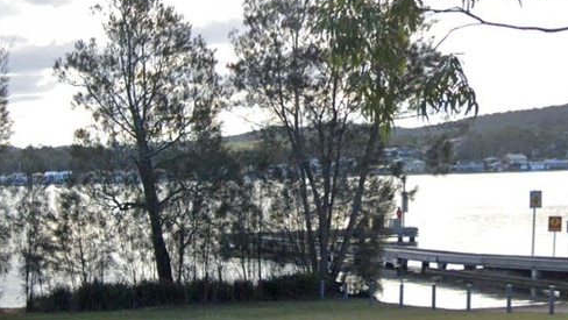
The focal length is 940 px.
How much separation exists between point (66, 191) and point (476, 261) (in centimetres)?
2360

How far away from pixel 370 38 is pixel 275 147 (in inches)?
1109

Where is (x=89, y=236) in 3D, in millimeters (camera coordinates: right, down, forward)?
(-7390, 2912, 35444)

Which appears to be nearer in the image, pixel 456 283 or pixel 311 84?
pixel 311 84

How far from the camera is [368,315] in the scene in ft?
82.2

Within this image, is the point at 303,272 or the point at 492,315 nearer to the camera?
the point at 492,315

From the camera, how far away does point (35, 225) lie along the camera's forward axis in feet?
114

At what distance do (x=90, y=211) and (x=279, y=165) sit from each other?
25.1ft

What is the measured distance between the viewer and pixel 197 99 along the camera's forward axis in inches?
1387

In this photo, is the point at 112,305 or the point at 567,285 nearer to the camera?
the point at 112,305

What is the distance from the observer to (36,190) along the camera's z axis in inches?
1368

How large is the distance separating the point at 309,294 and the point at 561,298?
1290 cm

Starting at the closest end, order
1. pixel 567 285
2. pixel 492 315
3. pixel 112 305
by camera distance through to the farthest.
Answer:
pixel 492 315
pixel 112 305
pixel 567 285

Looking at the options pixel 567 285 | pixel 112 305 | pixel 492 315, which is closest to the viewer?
pixel 492 315

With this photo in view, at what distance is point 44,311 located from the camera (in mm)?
33179

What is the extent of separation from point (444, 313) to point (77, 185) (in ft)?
51.4

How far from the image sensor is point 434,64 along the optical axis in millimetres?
9740

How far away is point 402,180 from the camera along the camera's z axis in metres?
37.4

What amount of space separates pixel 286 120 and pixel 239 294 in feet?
23.1

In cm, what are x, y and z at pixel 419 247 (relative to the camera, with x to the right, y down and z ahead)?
(968, 623, 6679)

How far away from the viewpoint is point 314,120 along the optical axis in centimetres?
3666

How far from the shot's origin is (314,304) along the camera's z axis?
31606 mm

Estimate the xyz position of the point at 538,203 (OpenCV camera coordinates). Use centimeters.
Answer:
(1236, 209, 4549)
